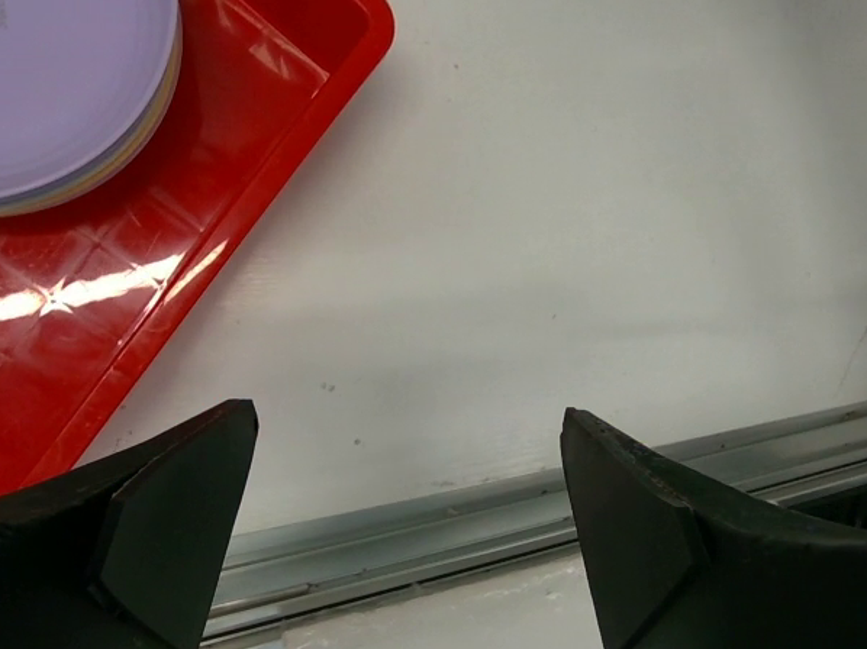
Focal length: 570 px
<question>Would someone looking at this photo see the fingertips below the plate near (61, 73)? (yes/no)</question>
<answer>Yes.</answer>
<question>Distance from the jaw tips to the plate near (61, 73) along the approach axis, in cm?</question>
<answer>Around 18.1 cm.</answer>
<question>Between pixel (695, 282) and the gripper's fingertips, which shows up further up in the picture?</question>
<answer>Pixel (695, 282).</answer>
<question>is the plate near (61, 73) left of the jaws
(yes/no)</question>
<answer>Yes.</answer>
